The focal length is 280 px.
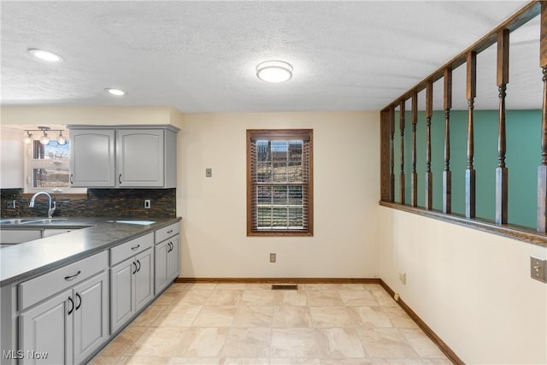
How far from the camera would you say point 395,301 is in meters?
3.20

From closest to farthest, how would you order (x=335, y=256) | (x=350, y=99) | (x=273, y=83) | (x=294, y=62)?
(x=294, y=62) → (x=273, y=83) → (x=350, y=99) → (x=335, y=256)

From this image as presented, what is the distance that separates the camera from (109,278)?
2320 millimetres

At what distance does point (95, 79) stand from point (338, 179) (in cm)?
292

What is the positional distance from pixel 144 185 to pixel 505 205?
3505 millimetres

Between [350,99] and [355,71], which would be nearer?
[355,71]

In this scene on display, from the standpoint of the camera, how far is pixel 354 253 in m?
3.79

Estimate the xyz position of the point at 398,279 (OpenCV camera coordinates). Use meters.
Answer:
(1.40, 1.09, 3.14)

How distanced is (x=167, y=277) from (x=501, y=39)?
12.3 ft

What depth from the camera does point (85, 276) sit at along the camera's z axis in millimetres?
2020

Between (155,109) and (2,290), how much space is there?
2.47 m

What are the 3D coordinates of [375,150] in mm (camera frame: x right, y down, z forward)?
(1376, -426, 3793)

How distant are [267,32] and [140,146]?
2.45 m

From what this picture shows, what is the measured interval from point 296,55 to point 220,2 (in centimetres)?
73

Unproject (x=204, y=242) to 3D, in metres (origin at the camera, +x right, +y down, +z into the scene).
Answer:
(-0.94, 0.82, 3.84)

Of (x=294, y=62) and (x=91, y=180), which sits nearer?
(x=294, y=62)

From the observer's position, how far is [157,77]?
2.48 metres

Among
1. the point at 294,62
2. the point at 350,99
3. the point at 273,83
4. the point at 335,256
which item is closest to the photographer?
the point at 294,62

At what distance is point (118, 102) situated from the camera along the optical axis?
128 inches

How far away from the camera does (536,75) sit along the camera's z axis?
8.22 ft

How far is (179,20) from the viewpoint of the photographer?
5.25ft

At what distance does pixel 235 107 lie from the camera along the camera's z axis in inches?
138
